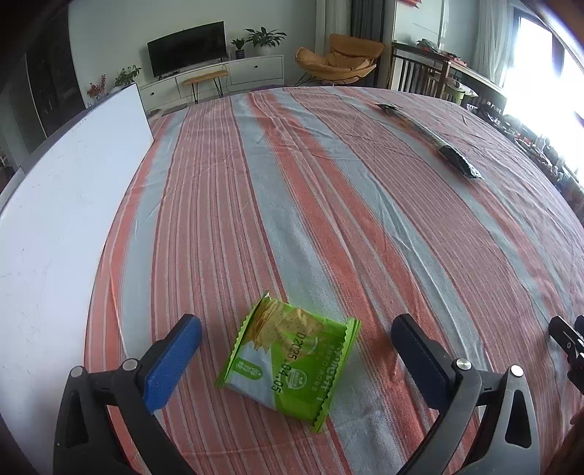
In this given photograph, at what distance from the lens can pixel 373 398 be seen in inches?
3.50

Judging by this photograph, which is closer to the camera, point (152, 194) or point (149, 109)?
point (152, 194)

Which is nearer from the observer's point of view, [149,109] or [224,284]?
[224,284]

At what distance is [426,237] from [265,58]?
2.716m

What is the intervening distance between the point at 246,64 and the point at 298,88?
2.277 meters

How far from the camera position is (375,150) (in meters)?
0.218

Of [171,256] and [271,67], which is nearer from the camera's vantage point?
[171,256]

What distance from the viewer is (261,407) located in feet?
0.290

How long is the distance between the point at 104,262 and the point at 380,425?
0.220 meters

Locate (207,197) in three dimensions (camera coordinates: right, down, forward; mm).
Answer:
(-73, -45, 173)

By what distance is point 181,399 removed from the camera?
87mm

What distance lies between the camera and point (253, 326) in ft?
0.337

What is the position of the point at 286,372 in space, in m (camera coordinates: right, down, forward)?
(-0.004, 0.054, 0.090)

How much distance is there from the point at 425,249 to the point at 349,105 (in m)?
0.296

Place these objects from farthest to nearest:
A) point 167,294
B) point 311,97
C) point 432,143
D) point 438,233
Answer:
point 311,97 → point 432,143 → point 438,233 → point 167,294

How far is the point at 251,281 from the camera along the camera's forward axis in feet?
0.422

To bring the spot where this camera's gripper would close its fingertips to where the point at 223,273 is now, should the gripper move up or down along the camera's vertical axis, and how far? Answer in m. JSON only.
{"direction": "up", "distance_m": 0.021}

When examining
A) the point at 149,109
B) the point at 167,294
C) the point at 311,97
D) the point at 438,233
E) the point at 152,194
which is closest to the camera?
the point at 167,294

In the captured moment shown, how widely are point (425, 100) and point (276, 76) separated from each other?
2.330 m

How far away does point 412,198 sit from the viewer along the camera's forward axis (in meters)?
0.173

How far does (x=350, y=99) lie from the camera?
330 mm

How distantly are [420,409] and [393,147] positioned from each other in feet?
0.832

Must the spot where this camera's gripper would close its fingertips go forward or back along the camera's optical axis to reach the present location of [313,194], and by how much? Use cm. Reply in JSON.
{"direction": "forward", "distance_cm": 4.1}

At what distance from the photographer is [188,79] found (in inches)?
66.09

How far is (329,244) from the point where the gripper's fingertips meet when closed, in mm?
47

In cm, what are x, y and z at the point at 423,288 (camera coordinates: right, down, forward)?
(8.1, 2.3, 12.4)

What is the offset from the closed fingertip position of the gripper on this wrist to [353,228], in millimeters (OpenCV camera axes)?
(41, -50, 22)
